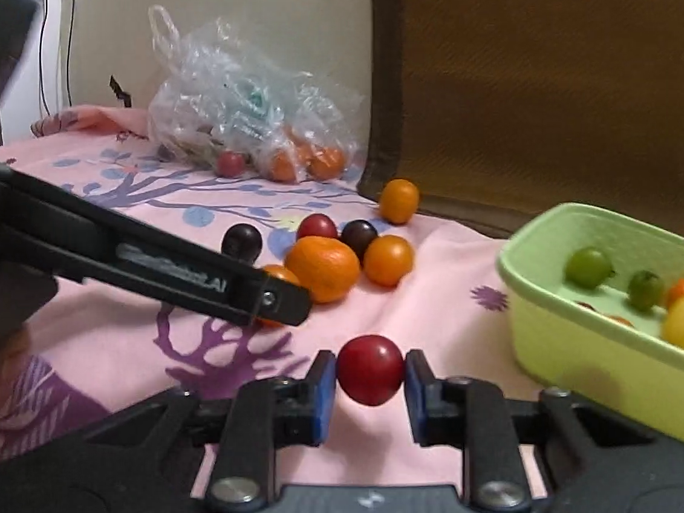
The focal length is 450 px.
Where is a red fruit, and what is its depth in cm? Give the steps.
Pixel: (369, 369)
Endpoints: (370, 334), (370, 406)
Size in the image = 406 − 334 = 72 px
Real size ≈ 2.2 cm
Distance from the camera = focal length × real size ÷ size in the image = 450 × 2.2 ÷ 72 = 13.8 cm
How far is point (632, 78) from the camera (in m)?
0.32
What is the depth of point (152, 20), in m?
0.46
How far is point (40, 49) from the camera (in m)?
0.60
